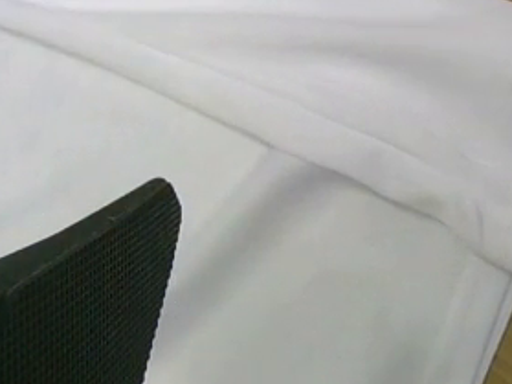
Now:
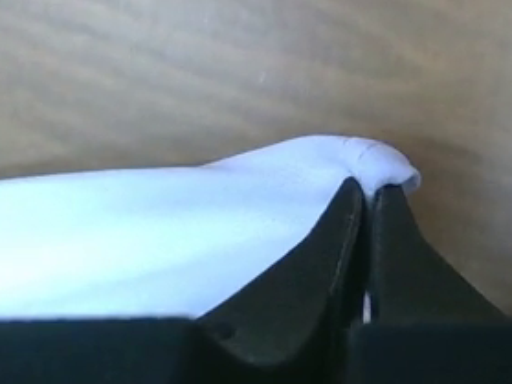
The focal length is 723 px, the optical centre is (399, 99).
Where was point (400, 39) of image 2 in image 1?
out of view
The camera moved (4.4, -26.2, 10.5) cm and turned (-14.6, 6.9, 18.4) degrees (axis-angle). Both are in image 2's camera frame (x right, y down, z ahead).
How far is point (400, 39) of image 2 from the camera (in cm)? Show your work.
Same point in image 1: out of view, so can't triangulate
Depth by eye ≈ 18.0 cm
